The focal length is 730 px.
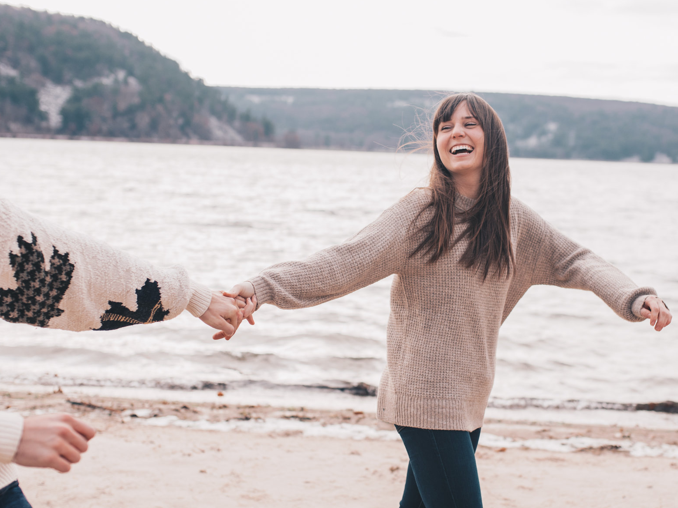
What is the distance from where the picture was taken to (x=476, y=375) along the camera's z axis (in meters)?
2.81

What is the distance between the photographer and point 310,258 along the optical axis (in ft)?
9.68

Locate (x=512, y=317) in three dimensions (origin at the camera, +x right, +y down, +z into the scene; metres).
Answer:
(3.08, 1.14, 12.68)

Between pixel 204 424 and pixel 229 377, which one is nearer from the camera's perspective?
pixel 204 424

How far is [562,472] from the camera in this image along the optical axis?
5381 mm

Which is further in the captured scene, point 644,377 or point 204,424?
point 644,377

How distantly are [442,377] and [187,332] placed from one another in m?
8.09

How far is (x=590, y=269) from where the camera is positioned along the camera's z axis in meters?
3.18

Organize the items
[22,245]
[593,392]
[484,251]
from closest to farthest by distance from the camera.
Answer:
[22,245]
[484,251]
[593,392]

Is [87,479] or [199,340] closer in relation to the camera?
[87,479]

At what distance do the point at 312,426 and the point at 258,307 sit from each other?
3.89 metres

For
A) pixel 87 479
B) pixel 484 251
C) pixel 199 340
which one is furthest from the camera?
pixel 199 340

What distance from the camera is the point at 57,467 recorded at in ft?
5.62

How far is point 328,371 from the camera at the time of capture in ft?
29.5

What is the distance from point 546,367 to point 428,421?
7396 mm

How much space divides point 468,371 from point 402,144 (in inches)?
52.0

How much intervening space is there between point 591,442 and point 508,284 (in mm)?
4007

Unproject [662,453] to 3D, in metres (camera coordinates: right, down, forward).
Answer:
(2.82, 1.75, 6.07)

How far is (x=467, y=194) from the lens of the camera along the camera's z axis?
3.00 meters

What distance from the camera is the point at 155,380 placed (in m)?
8.36

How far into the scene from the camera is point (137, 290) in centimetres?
256

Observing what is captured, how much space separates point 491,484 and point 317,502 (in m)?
1.28

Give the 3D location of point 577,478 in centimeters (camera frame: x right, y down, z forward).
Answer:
(179, 169, 526)
